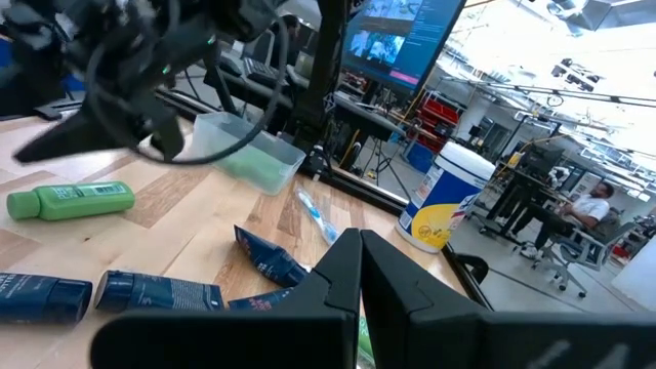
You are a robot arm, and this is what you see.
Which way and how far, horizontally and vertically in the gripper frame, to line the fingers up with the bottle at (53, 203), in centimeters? Go 26 centimeters left and 6 centimeters down.
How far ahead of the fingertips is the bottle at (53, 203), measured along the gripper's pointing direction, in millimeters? The bottle at (53, 203): 178 millimeters.
